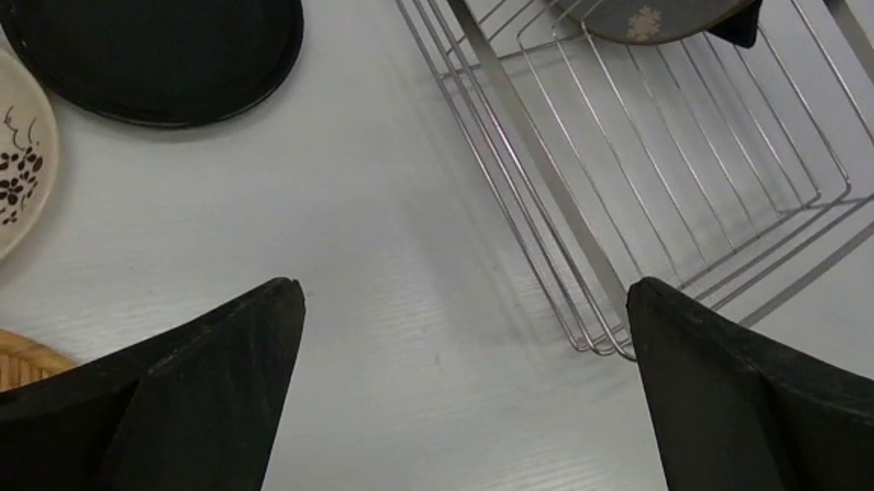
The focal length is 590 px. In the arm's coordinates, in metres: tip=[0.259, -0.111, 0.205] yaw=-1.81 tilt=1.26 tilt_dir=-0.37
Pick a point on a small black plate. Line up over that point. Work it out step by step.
Small black plate: pixel (149, 8)
Going straight down, the gripper lands at: (340, 367)
Gap right in the image ≈ -0.126 m
Gap up in the image ≈ 0.194 m
Image right, in the arm's axes = (cos(yaw), sin(yaw)) = (cos(-1.81), sin(-1.81)) = (-0.237, -0.972)
Image up, in the arm's axes = (-sin(yaw), cos(yaw)) = (0.972, -0.237)
Move = gap right × image right + gap up × image up = -0.126 × (-0.237, -0.972) + 0.194 × (0.972, -0.237) = (0.218, 0.076) m
Goal = tip + move = (0.259, -0.111) + (0.218, 0.076) = (0.477, -0.035) m
Length of the move = √(0.218² + 0.076²) = 0.231 m
Lined up to begin with (within 0.02 m)? 0.231 ≥ 0.02, so no
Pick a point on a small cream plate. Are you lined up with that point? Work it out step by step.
Small cream plate: pixel (28, 128)
Going straight down, the gripper lands at: (340, 367)
Gap right in the image ≈ -0.164 m
Gap up in the image ≈ 0.106 m
Image right, in the arm's axes = (cos(yaw), sin(yaw)) = (cos(-1.81), sin(-1.81)) = (-0.237, -0.972)
Image up, in the arm's axes = (-sin(yaw), cos(yaw)) = (0.972, -0.237)
Move = gap right × image right + gap up × image up = -0.164 × (-0.237, -0.972) + 0.106 × (0.972, -0.237) = (0.142, 0.134) m
Goal = tip + move = (0.259, -0.111) + (0.142, 0.134) = (0.401, 0.023) m
Length of the move = √(0.142² + 0.134²) = 0.195 m
Lined up (within 0.02 m)? 0.195 ≥ 0.02, so no
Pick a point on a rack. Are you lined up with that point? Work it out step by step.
Rack: pixel (712, 167)
Going straight down, the gripper lands at: (340, 367)
Gap right in the image ≈ 0.283 m
Gap up in the image ≈ 0.169 m
Image right, in the arm's axes = (cos(yaw), sin(yaw)) = (cos(-1.81), sin(-1.81)) = (-0.237, -0.972)
Image up, in the arm's axes = (-sin(yaw), cos(yaw)) = (0.972, -0.237)
Move = gap right × image right + gap up × image up = 0.283 × (-0.237, -0.972) + 0.169 × (0.972, -0.237) = (0.097, -0.315) m
Goal = tip + move = (0.259, -0.111) + (0.097, -0.315) = (0.356, -0.426) m
Length of the move = √(0.097² + (-0.315)²) = 0.330 m
Lined up (within 0.02 m)? 0.330 ≥ 0.02, so no
